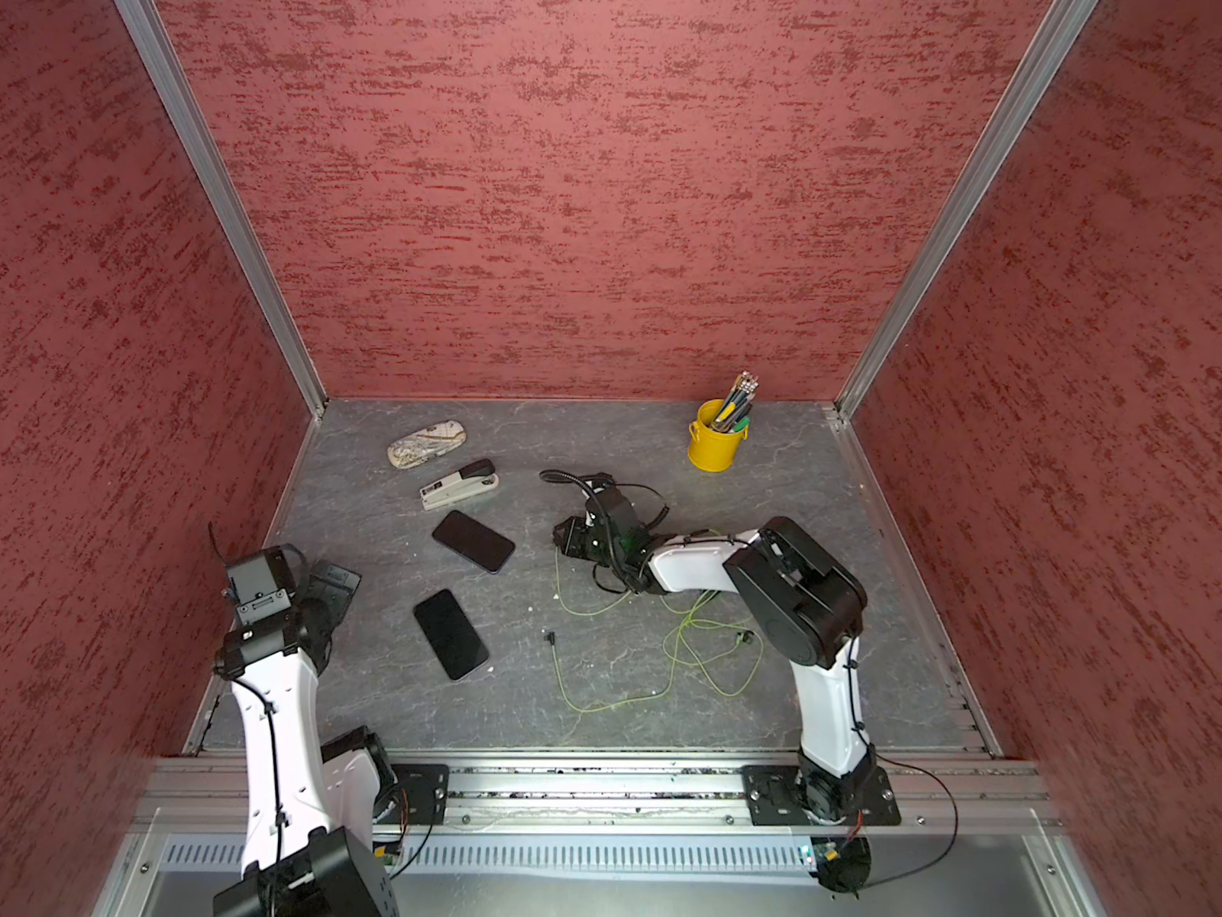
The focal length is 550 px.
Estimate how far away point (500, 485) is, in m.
1.096
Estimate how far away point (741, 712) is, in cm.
83.3
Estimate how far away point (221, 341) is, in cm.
92.2
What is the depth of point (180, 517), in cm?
82.6
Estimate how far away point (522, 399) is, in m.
1.272
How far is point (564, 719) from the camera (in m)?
0.822
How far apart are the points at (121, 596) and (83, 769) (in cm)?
19.9
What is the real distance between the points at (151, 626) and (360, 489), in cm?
39.9
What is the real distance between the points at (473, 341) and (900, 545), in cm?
94.1
